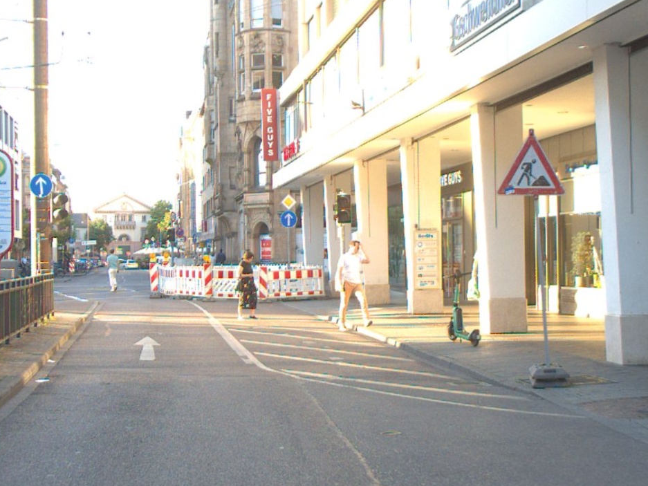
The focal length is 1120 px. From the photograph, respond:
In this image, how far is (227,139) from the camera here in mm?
79574

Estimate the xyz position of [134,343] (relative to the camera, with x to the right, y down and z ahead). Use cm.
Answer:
(-341, 172, 1992)

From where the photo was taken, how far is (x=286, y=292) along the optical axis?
3798cm

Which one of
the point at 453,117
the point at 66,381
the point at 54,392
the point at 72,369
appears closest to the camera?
the point at 54,392

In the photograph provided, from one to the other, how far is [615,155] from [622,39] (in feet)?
4.87

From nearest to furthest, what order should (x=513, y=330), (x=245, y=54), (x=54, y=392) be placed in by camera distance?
(x=54, y=392), (x=513, y=330), (x=245, y=54)

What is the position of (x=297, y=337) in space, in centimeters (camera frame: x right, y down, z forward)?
(-52, 178, 2198)

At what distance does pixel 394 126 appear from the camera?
24.9 meters

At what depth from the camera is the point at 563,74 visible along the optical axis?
17.8 m

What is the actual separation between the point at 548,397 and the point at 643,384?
1.26 meters

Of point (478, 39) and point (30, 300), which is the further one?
point (30, 300)

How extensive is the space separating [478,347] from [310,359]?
9.91 feet

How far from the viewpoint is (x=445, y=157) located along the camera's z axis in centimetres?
3311

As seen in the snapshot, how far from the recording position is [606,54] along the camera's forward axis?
15633 millimetres

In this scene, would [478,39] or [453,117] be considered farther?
[453,117]

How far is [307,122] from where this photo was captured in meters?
39.4

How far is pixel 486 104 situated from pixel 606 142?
580cm

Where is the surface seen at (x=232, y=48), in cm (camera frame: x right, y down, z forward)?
(-652, -1328, 7958)

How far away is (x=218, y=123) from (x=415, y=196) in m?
53.4

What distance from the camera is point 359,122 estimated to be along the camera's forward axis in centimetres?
2861

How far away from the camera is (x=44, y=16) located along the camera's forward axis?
29.3 meters

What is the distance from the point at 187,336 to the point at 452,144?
10.6m

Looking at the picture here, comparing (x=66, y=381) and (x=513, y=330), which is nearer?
(x=66, y=381)
